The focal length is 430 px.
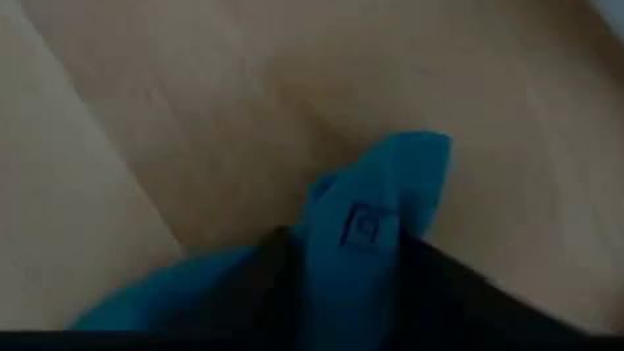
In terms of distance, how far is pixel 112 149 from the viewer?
12.0 centimetres

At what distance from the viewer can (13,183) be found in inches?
4.79

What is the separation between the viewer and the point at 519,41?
0.119 metres

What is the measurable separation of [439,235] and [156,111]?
0.297ft

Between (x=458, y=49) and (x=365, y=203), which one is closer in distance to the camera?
(x=365, y=203)

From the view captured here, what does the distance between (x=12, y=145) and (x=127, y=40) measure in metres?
0.046

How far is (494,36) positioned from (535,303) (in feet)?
0.271

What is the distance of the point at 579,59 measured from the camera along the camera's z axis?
121 mm

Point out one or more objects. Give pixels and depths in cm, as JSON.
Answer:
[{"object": "teal cloth", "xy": [367, 239], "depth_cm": 9.5}]

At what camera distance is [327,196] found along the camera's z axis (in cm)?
9.5

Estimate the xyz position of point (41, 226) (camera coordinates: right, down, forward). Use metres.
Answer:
(-0.081, 0.015, 0.125)

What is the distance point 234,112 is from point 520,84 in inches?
3.17

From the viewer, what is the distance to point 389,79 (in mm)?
120

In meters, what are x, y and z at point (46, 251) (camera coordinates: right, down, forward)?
(-0.080, 0.023, 0.127)

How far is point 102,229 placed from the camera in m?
0.126

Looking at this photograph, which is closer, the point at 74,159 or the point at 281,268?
the point at 281,268

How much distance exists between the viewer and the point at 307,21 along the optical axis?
115 millimetres

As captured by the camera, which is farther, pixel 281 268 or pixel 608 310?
pixel 608 310
